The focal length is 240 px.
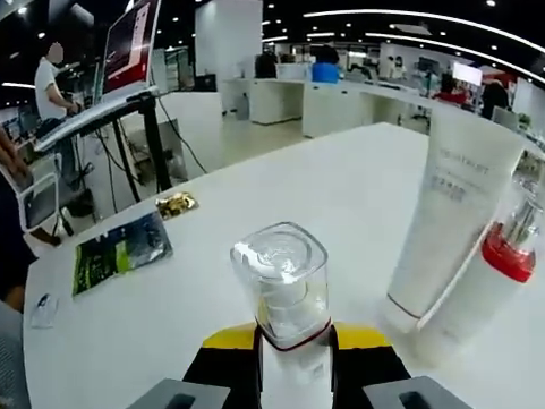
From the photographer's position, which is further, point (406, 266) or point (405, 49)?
point (405, 49)

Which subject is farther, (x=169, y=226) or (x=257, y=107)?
(x=257, y=107)

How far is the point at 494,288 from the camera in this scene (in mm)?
86

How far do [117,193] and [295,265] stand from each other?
181.6cm

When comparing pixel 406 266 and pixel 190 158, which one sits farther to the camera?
pixel 190 158

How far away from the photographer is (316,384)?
0.470ft

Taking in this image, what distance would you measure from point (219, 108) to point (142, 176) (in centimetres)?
97.2

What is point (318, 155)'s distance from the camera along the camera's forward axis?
20.60 inches

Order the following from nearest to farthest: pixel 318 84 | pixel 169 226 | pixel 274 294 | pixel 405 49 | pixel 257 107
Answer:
1. pixel 274 294
2. pixel 169 226
3. pixel 318 84
4. pixel 257 107
5. pixel 405 49

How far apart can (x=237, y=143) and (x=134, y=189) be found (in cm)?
166.9

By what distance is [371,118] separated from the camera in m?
2.498

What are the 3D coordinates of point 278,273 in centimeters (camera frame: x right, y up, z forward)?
(0.2, -2.2, 7.4)

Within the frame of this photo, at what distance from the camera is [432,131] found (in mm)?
116

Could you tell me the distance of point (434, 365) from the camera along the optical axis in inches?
5.35

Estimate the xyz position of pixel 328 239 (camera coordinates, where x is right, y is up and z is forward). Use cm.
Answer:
(6.8, -4.3, 28.8)

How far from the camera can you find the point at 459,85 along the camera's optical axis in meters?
2.948

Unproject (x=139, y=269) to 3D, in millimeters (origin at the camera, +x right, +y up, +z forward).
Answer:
(-165, -75, 255)

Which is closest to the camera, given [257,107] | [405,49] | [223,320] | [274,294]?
[274,294]

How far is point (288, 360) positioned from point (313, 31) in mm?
6568

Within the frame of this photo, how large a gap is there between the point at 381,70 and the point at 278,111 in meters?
3.086

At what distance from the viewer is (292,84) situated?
3.349 metres

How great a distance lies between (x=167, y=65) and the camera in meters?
4.350

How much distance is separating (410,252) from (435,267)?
23mm
